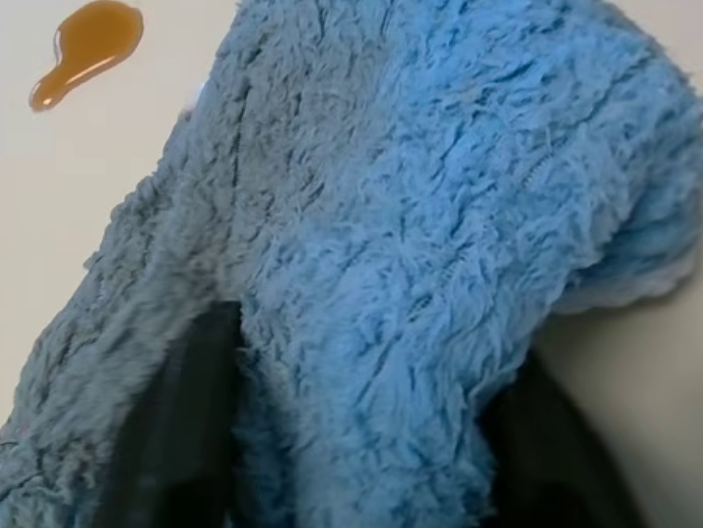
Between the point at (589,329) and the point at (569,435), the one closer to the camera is the point at (569,435).
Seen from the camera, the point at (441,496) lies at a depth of 7.7 cm.
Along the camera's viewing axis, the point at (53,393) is 11.2 cm out.
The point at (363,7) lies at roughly 10.7 cm from the camera.
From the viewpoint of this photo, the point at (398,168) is 9.1 cm away.
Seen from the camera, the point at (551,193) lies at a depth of 8.6 cm.
